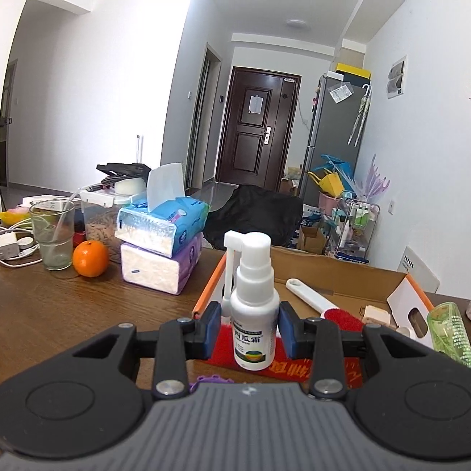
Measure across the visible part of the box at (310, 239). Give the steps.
Actual size ≈ 23.1 cm
Opposite edges: (298, 238), (326, 241)
Size in pixels = √((326 - 298)² + (241 - 238)²) = 28 px
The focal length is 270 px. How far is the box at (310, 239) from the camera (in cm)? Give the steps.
Depth = focal length × actual size / size in pixels = 270 × 23.1 / 28 = 222.8 cm
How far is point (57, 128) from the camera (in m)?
2.426
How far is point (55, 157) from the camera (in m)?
2.558
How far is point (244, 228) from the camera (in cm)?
165.3
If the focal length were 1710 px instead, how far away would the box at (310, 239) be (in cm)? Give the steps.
Depth = focal length × actual size / size in pixels = 1710 × 23.1 / 28 = 1410.8 cm
